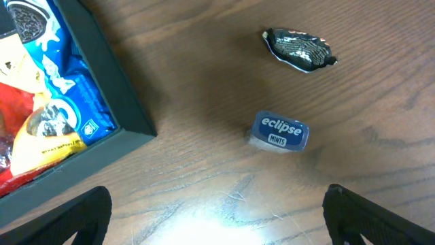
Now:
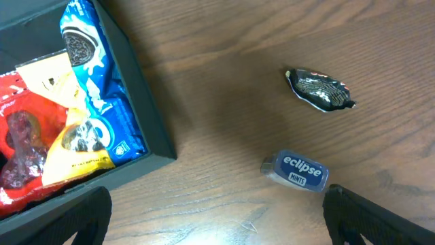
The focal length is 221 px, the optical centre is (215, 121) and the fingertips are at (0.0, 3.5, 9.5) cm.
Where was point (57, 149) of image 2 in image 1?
[23, 136]
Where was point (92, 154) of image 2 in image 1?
[62, 138]
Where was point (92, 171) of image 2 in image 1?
[65, 156]
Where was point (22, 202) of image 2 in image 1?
out of view
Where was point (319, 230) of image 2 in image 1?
[307, 192]
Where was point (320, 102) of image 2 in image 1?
[301, 62]
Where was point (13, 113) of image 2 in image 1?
out of view
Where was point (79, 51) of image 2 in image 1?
[28, 25]
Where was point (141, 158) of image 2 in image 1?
[110, 135]
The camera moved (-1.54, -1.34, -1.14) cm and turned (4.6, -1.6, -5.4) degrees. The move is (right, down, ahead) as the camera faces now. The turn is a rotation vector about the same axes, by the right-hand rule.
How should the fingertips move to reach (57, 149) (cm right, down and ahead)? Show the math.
In image 1: (23, 136)
Lens distortion: small
Without the rotation = (23, 136) rotated by (-4.6, 1.6, 5.4) degrees = (31, 136)
Parallax in x = 31 - 57 = -26 px
Pixels from centre = 31 - 215 = -184 px
Depth = (focal length * move right - pixels from centre * move ahead) / parallax = (221 * (-1.54) - (-184) * (-1.14)) / (-26) = (-340.34 - 209.76) / (-26) = -550.1 / (-26) = 21.2 cm
Right of the camera = (x - centre x) * depth / focal length = (57 - 215) * 21.2 / 221 = -15.2 cm
Down from the camera = (y - centre y) * depth / focal length = (149 - 121) * 21.2 / 221 = 2.7 cm
From the fingertips = (right, down, depth) - fingertips = (-15.2, 2.7, 21.2) - (0.0, 3.5, 9.5) = (-15.2, -0.8, 11.7) cm
Would the fingertips close on that exact spot? no
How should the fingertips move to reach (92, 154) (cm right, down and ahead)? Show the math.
In image 1: (62, 138)
Lens distortion: small
Without the rotation = (62, 138) rotated by (-4.6, 1.6, 5.4) degrees = (68, 141)
Parallax in x = 68 - 92 = -24 px
Pixels from centre = 68 - 215 = -147 px
Depth = (focal length * move right - pixels from centre * move ahead) / parallax = (221 * (-1.54) - (-147) * (-1.14)) / (-24) = (-340.34 - 167.58) / (-24) = -507.92 / (-24) = 21.2 cm
Right of the camera = (x - centre x) * depth / focal length = (92 - 215) * 21.2 / 221 = -11.8 cm
Down from the camera = (y - centre y) * depth / focal length = (154 - 121) * 21.2 / 221 = 3.2 cm
From the fingertips = (right, down, depth) - fingertips = (-11.8, 3.2, 21.2) - (0.0, 3.5, 9.5) = (-11.8, -0.3, 11.7) cm
Would the fingertips close on that exact spot? no
